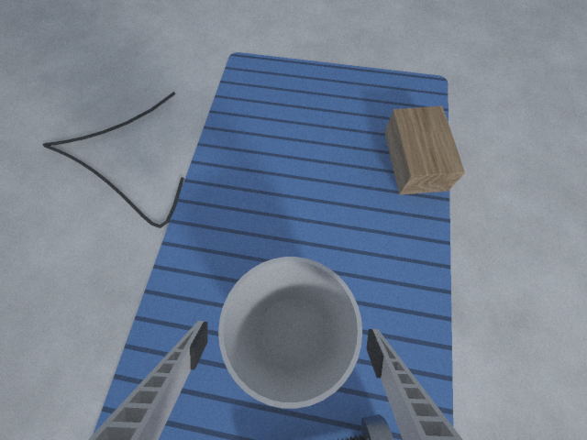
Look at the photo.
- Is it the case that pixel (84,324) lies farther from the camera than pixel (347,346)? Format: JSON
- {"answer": true}
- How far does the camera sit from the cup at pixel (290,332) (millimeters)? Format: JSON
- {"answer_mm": 270}
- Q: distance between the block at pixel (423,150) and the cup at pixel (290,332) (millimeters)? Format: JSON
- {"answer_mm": 210}
